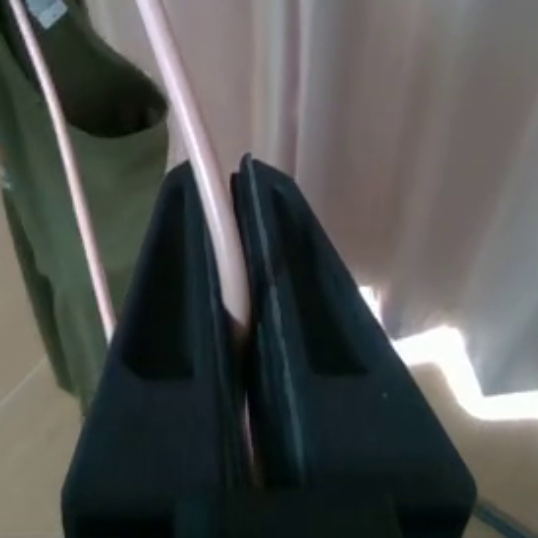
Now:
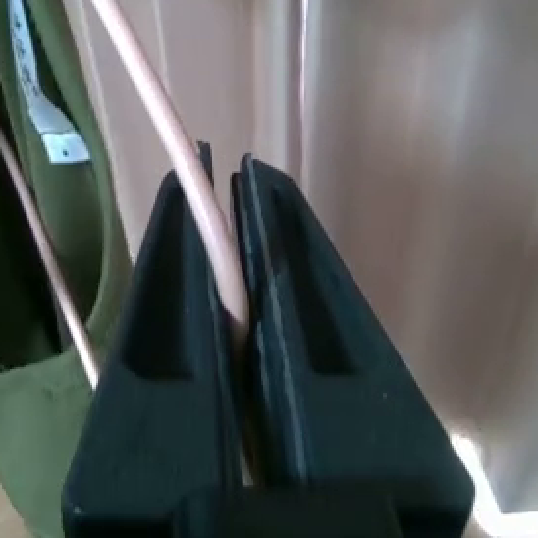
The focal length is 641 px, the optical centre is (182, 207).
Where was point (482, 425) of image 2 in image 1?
[467, 315]
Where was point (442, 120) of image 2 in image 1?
[446, 4]
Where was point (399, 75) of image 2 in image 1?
out of view
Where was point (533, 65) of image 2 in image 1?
out of view
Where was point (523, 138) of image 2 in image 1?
[528, 22]
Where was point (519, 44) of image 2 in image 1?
out of view
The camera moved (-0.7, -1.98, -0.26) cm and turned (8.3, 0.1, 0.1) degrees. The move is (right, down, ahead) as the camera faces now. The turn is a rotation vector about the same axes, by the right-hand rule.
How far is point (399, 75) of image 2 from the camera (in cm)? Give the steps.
In image 1: out of view, so can't triangulate
Depth: about 66.3 cm
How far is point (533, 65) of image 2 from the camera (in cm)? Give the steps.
In image 1: out of view, so can't triangulate
Depth: about 57.0 cm
